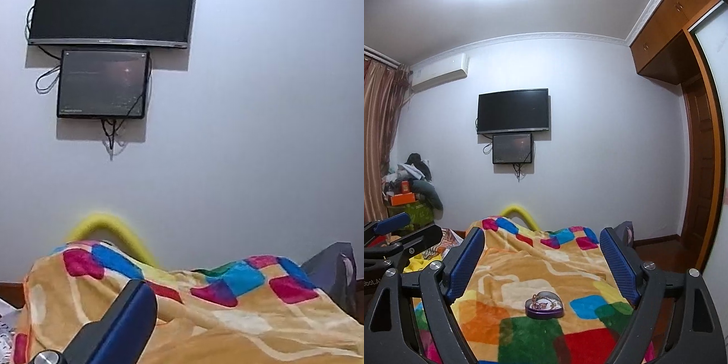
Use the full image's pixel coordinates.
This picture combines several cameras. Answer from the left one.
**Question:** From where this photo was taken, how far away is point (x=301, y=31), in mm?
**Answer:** 1641mm

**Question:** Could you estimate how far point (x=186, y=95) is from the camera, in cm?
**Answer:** 163.5cm

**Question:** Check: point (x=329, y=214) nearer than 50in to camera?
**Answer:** no

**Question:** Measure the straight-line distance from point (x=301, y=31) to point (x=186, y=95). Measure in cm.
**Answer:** 65.7cm

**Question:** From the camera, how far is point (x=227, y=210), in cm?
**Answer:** 174.7cm

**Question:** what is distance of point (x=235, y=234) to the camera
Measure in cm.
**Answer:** 177.2cm

